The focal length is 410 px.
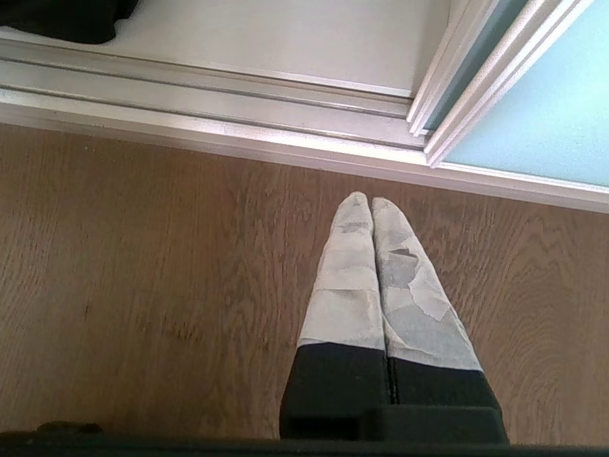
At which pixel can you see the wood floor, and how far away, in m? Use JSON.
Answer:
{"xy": [112, 254], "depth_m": 0.585}

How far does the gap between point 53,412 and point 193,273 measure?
26.1 cm

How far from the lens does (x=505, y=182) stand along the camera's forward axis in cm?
51.5

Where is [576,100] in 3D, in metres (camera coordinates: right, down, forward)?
(0.212, -0.100, 0.304)

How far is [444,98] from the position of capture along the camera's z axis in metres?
0.400

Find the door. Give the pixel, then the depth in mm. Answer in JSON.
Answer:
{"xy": [608, 96], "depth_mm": 291}

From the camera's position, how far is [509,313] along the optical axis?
553 mm

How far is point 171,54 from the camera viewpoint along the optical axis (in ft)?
1.774

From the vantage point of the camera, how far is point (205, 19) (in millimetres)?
541

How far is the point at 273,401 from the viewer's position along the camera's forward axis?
541 mm

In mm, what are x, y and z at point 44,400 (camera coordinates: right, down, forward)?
(-349, 232, 570)

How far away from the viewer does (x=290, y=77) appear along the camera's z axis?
531 mm

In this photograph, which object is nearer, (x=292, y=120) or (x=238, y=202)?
(x=292, y=120)

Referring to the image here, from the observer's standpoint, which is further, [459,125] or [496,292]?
[496,292]

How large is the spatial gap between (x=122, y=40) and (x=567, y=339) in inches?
28.57

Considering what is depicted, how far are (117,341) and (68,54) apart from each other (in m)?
0.382

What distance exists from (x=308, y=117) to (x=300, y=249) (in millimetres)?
178

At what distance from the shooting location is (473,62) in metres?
0.328

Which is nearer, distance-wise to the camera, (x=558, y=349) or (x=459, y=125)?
(x=459, y=125)
